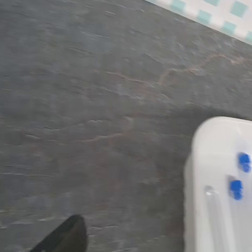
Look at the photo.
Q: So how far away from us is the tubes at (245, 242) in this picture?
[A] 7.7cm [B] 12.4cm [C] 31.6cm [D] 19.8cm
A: C
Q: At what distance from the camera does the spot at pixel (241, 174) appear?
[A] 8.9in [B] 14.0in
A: B
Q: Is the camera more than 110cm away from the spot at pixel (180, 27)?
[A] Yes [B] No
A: B
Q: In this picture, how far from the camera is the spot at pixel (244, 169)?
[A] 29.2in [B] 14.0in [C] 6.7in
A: B
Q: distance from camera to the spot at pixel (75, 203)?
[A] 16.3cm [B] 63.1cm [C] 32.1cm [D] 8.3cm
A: C
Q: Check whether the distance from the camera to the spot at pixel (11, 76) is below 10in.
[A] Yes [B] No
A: B
